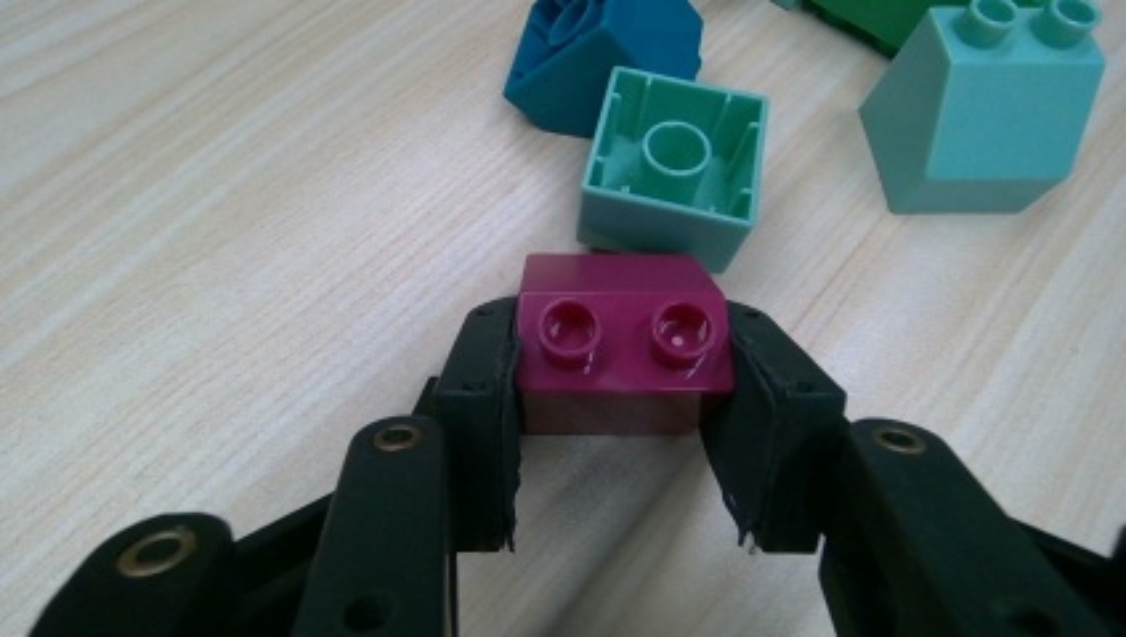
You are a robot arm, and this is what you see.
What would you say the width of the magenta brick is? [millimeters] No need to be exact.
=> 29
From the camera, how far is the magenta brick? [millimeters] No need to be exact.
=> 80
